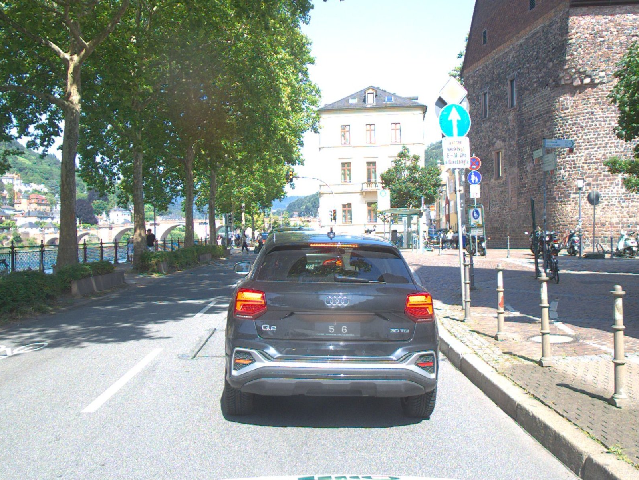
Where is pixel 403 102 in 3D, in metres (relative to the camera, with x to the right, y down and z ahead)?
(8.97, -13.95, 68.66)

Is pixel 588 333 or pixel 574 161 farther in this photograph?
pixel 574 161

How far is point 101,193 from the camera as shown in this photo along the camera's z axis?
39957 mm

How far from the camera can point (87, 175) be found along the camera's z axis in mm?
37605

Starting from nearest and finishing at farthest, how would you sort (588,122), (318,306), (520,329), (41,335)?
(318,306) < (520,329) < (41,335) < (588,122)

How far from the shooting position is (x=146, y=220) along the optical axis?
27.4 metres

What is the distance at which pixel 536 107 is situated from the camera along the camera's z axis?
42818mm

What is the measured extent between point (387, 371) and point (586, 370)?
8.15ft

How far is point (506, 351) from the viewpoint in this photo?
7.37m

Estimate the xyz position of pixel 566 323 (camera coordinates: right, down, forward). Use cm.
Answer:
(345, 111, 903)

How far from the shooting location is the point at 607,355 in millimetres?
6873

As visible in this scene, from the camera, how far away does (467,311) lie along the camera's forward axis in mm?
10570

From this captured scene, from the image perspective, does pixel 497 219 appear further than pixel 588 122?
Yes

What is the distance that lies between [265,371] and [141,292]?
1421 cm

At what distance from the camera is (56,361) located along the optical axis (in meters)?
8.15

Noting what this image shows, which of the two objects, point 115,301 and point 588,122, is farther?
point 588,122

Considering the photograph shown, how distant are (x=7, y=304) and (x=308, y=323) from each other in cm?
971

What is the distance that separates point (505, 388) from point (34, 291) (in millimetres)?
10945

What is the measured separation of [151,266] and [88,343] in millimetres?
17499

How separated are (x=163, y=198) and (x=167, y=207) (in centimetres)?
76

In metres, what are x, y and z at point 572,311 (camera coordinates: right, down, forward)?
(4.04, 1.08, 10.35)

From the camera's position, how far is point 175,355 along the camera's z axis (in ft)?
26.4

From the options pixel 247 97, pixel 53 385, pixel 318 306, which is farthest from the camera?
pixel 247 97
